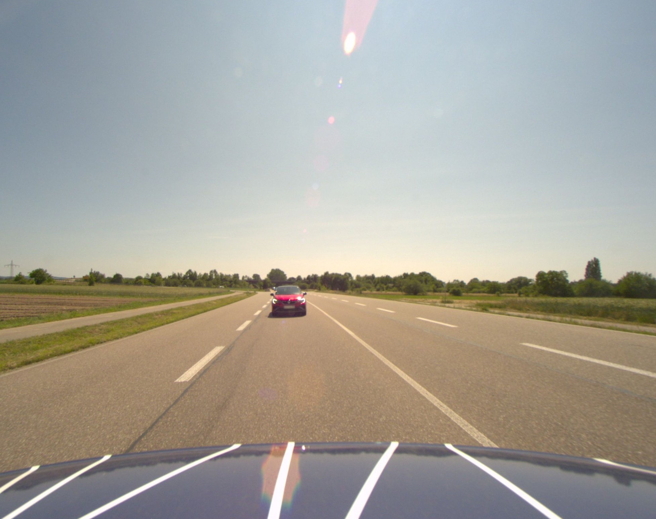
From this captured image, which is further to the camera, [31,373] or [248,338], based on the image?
[248,338]

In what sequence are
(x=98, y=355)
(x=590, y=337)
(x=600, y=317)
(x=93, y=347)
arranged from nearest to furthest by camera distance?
1. (x=98, y=355)
2. (x=93, y=347)
3. (x=590, y=337)
4. (x=600, y=317)

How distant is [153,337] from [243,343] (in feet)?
12.4

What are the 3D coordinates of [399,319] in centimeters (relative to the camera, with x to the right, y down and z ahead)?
(313, 273, 1404)

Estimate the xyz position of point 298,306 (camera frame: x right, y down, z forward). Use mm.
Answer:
(-1789, 2673, 17133)

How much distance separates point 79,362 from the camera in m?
6.51

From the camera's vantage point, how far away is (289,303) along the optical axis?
49.4 ft

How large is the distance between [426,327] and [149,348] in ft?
30.7

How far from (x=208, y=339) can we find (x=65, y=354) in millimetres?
3806

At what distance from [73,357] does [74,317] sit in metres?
11.0

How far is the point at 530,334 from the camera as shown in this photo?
32.7 ft

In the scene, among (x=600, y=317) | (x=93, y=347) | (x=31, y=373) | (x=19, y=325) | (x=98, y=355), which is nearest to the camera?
(x=31, y=373)

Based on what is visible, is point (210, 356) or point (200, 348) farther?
point (200, 348)

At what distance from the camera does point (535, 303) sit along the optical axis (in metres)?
27.6

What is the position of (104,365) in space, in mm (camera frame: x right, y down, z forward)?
(-5113, 2400, 6220)

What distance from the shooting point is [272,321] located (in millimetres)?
13960

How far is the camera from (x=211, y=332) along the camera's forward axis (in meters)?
11.0

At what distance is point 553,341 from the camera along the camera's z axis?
8804 mm

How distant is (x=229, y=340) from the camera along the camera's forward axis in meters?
9.41

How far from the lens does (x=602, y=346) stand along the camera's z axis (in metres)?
8.15

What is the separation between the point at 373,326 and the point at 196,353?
6860mm

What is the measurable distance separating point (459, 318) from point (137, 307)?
22917 mm

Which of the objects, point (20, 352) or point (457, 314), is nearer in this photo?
point (20, 352)
